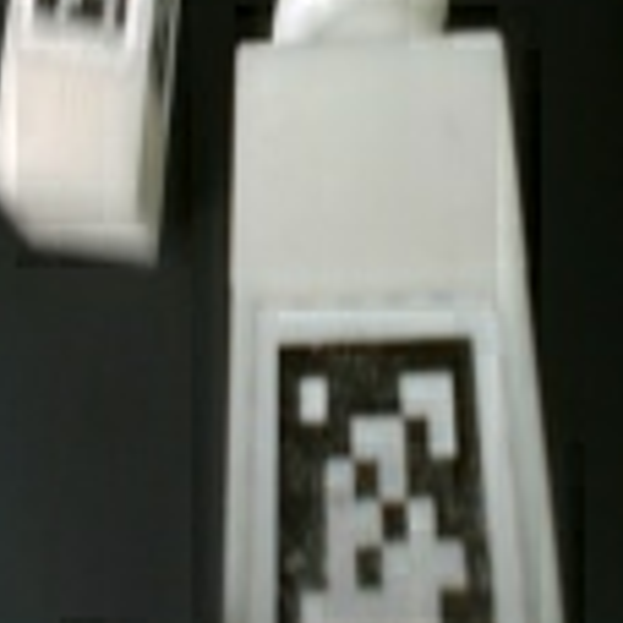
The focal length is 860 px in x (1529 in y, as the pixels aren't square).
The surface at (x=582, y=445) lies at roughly 21 centimetres from the camera.
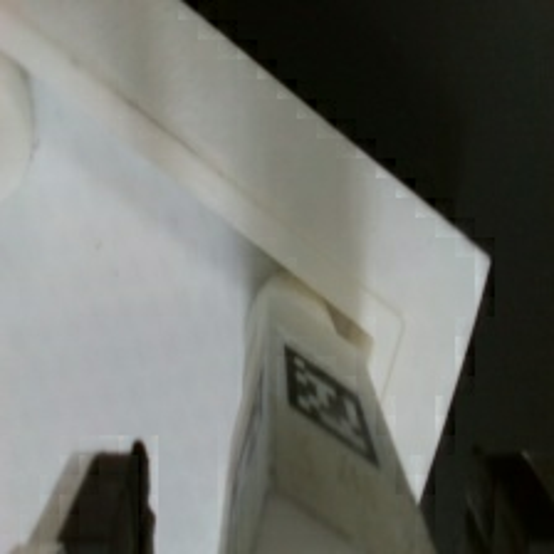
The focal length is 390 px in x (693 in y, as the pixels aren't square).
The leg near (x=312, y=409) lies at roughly 7 centimetres from the camera.
